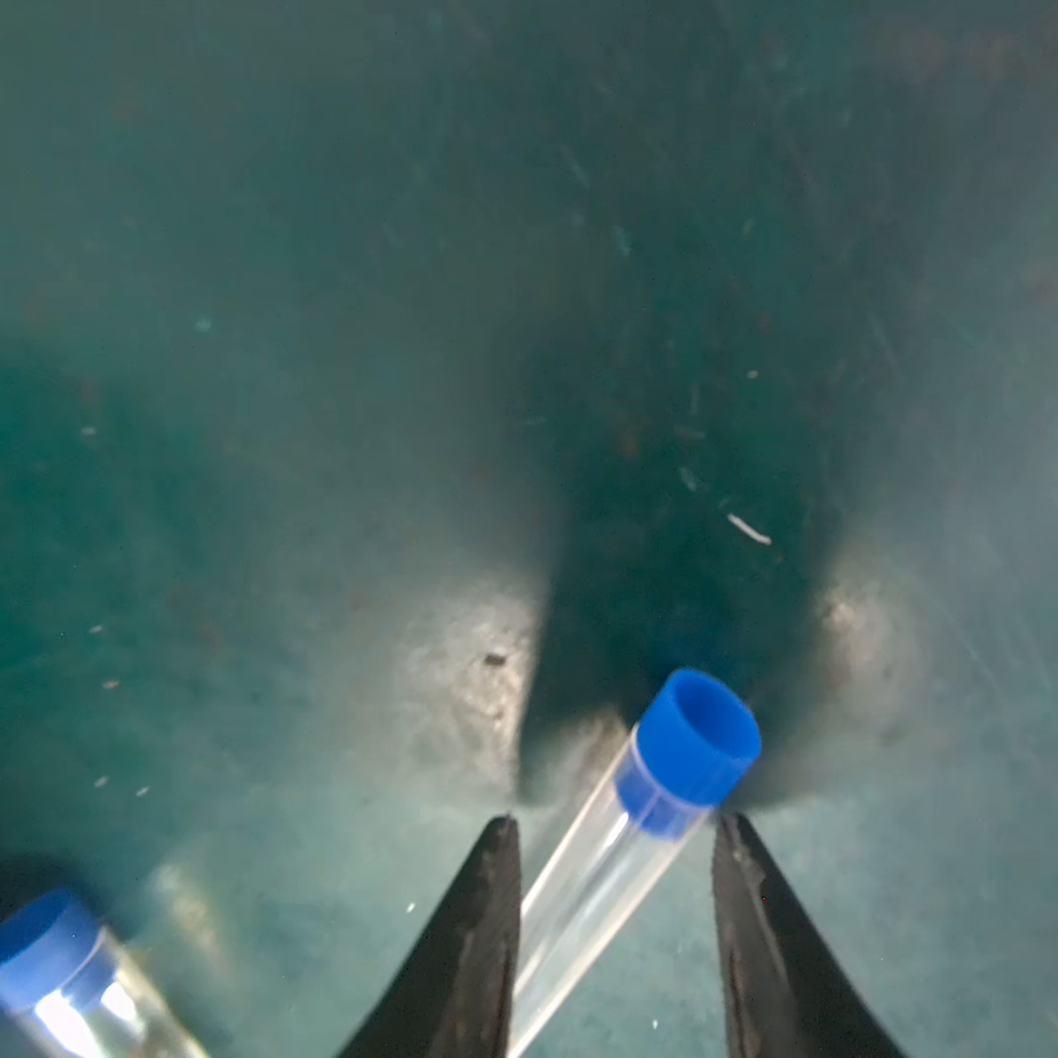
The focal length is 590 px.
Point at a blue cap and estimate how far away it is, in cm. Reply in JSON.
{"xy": [39, 957], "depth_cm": 10.7}
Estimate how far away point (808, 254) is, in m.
0.073
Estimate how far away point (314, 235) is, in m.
0.077
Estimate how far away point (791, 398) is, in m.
0.079
